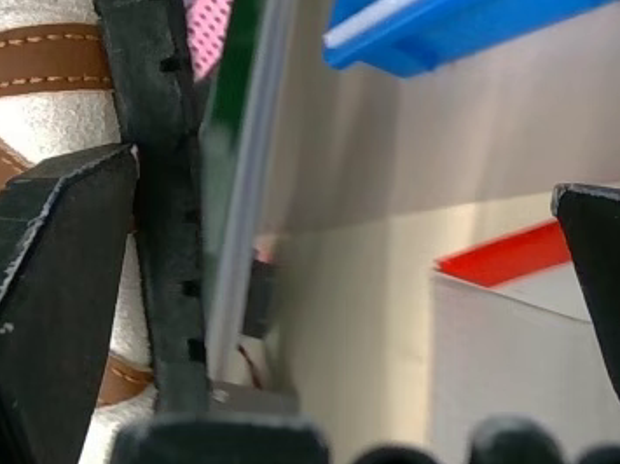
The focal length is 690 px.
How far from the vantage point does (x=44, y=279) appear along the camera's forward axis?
6.9 centimetres

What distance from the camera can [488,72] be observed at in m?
0.375

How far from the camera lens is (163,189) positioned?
11.8cm

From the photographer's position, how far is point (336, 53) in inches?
16.19

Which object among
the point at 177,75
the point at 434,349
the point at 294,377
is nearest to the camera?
the point at 177,75

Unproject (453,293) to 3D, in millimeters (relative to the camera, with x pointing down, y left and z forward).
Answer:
(21, -49, 239)

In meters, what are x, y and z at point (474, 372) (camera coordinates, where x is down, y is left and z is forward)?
(0.046, -0.055, 0.236)

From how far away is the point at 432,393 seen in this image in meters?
0.224

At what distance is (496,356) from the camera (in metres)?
0.243

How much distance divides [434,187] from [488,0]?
111 mm

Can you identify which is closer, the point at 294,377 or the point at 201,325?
the point at 201,325

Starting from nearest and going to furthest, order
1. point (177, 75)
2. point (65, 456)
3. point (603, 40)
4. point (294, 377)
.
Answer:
point (65, 456), point (177, 75), point (603, 40), point (294, 377)

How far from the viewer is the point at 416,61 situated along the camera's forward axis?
0.410 meters

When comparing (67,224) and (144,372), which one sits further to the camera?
(144,372)

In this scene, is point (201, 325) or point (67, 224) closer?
point (67, 224)

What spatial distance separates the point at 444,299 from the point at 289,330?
0.851 feet

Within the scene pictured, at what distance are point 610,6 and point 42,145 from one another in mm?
282

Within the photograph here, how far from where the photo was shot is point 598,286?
3.82 inches

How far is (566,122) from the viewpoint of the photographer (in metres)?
0.317

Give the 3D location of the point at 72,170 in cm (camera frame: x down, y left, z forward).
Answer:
(-0.8, 2.9, 8.4)
